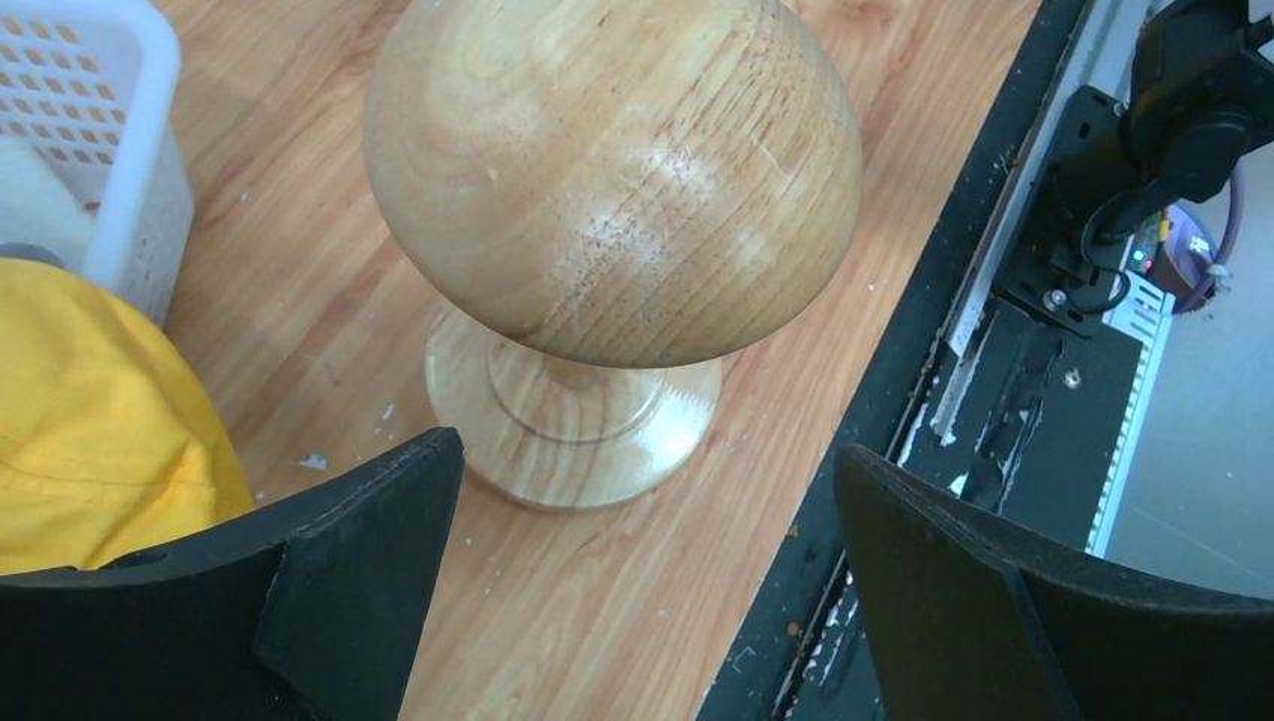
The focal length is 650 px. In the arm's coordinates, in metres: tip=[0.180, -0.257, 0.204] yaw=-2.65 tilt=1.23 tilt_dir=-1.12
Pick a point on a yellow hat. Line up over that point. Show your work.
Yellow hat: at (120, 473)
Where the gripper would land: (601, 532)
Offset right in the picture ≈ -0.144 m
Offset up in the picture ≈ -0.004 m
Picture right, in the arm's axes = (cos(yaw), sin(yaw)) = (cos(-2.65), sin(-2.65)) = (-0.882, -0.472)
Picture up, in the arm's axes = (-sin(yaw), cos(yaw)) = (0.472, -0.882)
Move = offset right × picture right + offset up × picture up = -0.144 × (-0.882, -0.472) + (-0.004) × (0.472, -0.882) = (0.125, 0.071) m
New position = tip + move = (0.180, -0.257) + (0.125, 0.071) = (0.305, -0.186) m
Length of the move = √(0.125² + 0.071²) = 0.144 m
Lined up before the move (within 0.02 m)? 0.144 ≥ 0.02, so no
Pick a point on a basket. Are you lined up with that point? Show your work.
Basket: at (90, 51)
Where the gripper would land: (601, 532)
Offset right in the picture ≈ -0.235 m
Offset up in the picture ≈ 0.185 m
Picture right, in the arm's axes = (cos(yaw), sin(yaw)) = (cos(-2.65), sin(-2.65)) = (-0.882, -0.472)
Picture up, in the arm's axes = (-sin(yaw), cos(yaw)) = (0.472, -0.882)
Move = offset right × picture right + offset up × picture up = -0.235 × (-0.882, -0.472) + 0.185 × (0.472, -0.882) = (0.295, -0.052) m
New position = tip + move = (0.180, -0.257) + (0.295, -0.052) = (0.475, -0.309) m
Length of the move = √(0.295² + (-0.052)²) = 0.300 m
Lined up (within 0.02 m)? 0.300 ≥ 0.02, so no
